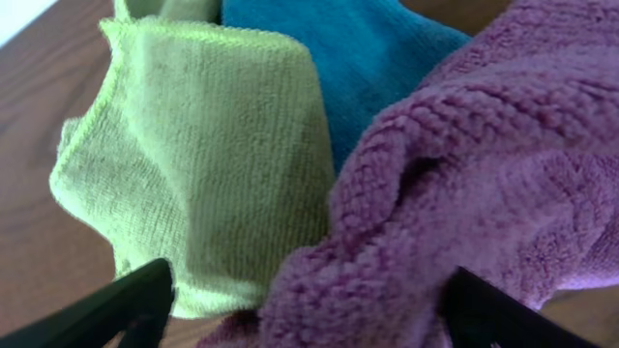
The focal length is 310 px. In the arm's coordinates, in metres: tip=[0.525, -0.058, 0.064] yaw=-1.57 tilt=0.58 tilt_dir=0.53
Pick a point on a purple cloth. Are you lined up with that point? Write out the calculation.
Purple cloth: pixel (476, 188)
Where the gripper would land: (306, 287)
Gap right in the picture ≈ 0.047 m
Gap up in the picture ≈ 0.030 m
Picture right, in the arm's axes = (cos(yaw), sin(yaw)) = (cos(-1.57), sin(-1.57)) = (0.001, -1.000)
Picture up, in the arm's axes = (-sin(yaw), cos(yaw)) = (1.000, 0.001)
Move = gap right × picture right + gap up × picture up = 0.047 × (0.001, -1.000) + 0.030 × (1.000, 0.001) = (0.030, -0.047) m
Target = tip + move = (0.525, -0.058) + (0.030, -0.047) = (0.555, -0.105) m
Distance to move = √(0.030² + (-0.047)²) = 0.056 m
Lined up (within 0.02 m)? 0.056 ≥ 0.02, so no
